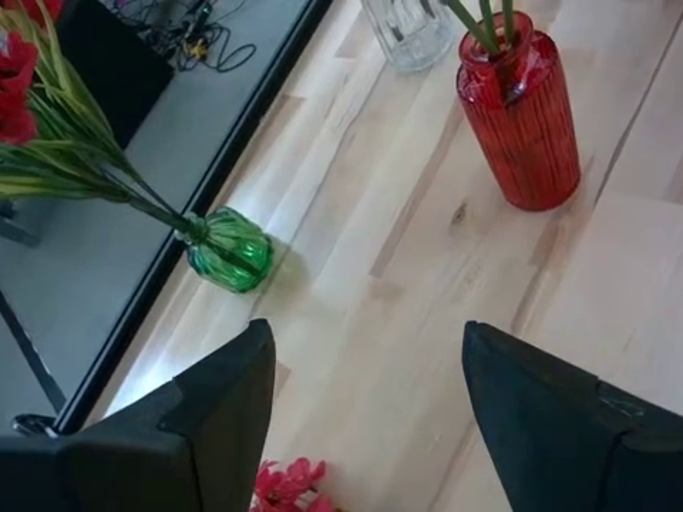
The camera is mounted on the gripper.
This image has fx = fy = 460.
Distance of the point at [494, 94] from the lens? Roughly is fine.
24cm.

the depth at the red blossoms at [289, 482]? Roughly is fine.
30cm.

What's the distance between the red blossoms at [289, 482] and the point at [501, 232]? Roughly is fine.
22cm.

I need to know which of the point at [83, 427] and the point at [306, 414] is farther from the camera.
The point at [83, 427].

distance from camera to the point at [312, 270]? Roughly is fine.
40cm.

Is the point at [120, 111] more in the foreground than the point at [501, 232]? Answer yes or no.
No.

